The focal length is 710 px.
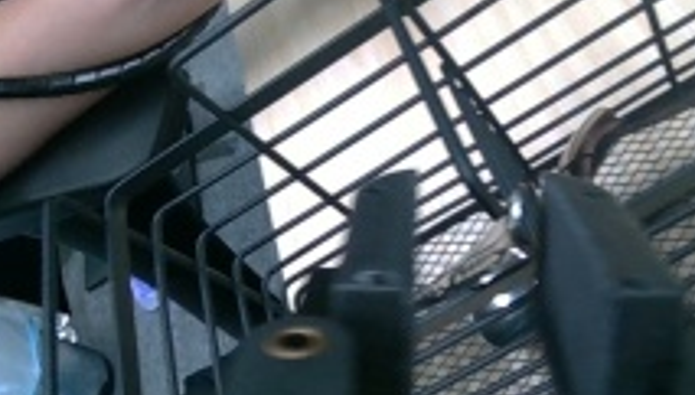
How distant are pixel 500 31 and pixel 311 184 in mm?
150

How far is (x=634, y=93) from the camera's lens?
265mm

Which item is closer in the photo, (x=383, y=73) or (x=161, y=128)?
(x=383, y=73)

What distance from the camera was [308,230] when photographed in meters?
0.328

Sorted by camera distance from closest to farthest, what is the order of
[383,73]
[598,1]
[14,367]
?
[383,73]
[598,1]
[14,367]

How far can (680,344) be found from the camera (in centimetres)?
7.1

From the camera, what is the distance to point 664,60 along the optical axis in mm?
211

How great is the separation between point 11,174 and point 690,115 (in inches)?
13.77

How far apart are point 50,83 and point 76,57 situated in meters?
0.018

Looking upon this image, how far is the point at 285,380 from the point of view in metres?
0.068

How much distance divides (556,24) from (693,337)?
25.6 cm

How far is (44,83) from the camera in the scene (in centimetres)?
36.6

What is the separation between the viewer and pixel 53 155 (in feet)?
1.301

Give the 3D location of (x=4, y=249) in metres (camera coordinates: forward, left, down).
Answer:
(1.132, 0.523, 0.079)

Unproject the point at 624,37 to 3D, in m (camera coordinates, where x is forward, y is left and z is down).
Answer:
(0.281, -0.114, -0.066)

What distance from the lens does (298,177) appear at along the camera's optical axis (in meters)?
0.209

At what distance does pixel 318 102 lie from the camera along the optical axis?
1.190 feet

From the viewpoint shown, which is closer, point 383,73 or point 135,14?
point 383,73

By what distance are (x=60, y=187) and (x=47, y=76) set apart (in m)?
0.058

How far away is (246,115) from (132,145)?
0.206 metres

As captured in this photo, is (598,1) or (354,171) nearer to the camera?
(598,1)

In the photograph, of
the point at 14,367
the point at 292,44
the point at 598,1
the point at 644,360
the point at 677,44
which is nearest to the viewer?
the point at 644,360

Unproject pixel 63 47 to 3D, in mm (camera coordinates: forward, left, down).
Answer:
(362, 140, -75)
